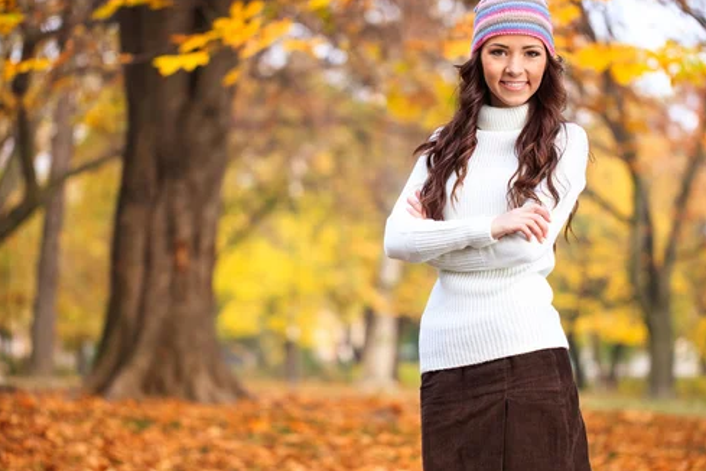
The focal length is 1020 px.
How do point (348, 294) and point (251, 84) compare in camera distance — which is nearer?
point (251, 84)

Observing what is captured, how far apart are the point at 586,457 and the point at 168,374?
8216 millimetres

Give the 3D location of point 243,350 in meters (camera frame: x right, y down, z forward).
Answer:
(-5.90, 6.18, 55.05)

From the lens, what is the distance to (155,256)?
1116cm

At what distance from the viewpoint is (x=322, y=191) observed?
28.1 meters

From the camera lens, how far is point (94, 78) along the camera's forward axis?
20.2m

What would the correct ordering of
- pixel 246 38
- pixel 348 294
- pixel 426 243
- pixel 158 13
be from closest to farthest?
pixel 426 243 < pixel 246 38 < pixel 158 13 < pixel 348 294

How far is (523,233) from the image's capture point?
301 cm

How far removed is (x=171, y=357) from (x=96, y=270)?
63.9 feet

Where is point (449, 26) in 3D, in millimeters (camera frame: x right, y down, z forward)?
(1551, -3345, 16312)

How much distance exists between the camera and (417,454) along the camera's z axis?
875 cm

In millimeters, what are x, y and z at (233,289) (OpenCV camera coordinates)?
(-3762, 1701, 32145)

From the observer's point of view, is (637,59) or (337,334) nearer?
(637,59)

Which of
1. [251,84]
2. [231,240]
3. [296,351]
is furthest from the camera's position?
[296,351]

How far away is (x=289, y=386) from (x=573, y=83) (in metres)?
16.8

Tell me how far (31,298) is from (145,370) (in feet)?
67.5

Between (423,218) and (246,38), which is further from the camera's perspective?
(246,38)

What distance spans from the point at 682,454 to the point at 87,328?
2626 cm

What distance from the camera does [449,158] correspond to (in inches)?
128

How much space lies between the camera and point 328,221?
31.4m

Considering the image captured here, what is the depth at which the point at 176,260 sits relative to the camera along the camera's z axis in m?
11.2

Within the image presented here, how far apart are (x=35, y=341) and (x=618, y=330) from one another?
17.1 metres

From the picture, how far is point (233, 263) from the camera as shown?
1245 inches
